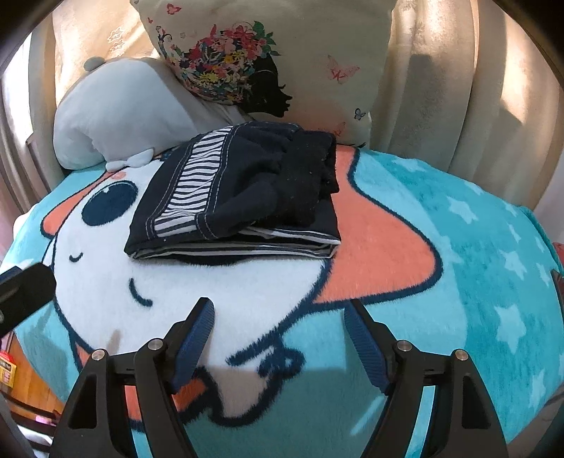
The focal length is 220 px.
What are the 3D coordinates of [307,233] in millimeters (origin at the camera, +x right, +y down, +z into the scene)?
(20, -7, 149)

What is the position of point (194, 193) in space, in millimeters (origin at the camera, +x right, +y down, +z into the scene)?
(-64, -38, 155)

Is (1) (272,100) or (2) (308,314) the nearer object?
(2) (308,314)

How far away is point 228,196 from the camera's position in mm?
142

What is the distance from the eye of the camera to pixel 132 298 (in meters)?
0.130

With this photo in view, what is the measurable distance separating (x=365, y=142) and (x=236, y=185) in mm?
260

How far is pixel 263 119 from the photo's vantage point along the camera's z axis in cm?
27.9

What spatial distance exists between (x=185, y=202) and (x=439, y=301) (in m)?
0.212

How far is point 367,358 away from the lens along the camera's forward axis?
0.079 metres

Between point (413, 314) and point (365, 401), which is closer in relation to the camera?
point (365, 401)

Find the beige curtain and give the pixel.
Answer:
[457, 88]

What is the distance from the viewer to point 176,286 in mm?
139

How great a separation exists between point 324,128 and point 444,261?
0.762 feet

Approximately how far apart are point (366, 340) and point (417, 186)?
0.784 feet

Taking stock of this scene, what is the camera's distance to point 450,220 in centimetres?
19.7

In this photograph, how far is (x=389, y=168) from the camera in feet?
0.828

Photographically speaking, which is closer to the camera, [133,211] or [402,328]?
[402,328]

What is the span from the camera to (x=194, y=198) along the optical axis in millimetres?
152
